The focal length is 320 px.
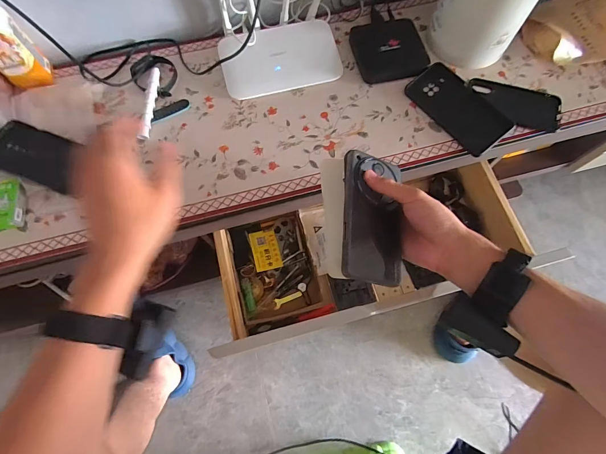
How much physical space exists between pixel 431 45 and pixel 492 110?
6.65 inches

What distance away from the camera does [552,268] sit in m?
0.88

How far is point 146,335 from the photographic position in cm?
30.5

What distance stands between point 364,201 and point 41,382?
1.119 feet

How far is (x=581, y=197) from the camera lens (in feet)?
3.12

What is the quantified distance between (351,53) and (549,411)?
0.58 meters

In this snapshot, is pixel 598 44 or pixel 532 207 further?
pixel 532 207

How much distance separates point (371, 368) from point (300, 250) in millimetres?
360

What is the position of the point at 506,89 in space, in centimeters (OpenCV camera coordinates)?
(35.0, -23.7, 55.7)

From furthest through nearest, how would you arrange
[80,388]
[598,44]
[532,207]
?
[532,207], [598,44], [80,388]

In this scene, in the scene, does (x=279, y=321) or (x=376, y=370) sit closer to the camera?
(x=279, y=321)

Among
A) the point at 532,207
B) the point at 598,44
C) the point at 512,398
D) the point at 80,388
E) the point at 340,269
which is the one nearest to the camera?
the point at 80,388

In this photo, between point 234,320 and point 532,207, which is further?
point 532,207

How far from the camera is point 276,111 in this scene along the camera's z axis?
53.3 centimetres

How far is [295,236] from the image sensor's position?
2.273 ft

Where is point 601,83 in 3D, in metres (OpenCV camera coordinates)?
(0.520, -0.251, 0.564)

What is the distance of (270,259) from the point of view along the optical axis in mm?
660

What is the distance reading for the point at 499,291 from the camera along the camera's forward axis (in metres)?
0.32

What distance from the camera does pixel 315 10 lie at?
1.867 ft

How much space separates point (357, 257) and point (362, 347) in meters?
0.52

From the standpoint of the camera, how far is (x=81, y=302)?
271mm

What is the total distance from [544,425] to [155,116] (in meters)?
0.66

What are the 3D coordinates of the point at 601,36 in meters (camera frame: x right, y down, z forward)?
(0.515, -0.330, 0.558)
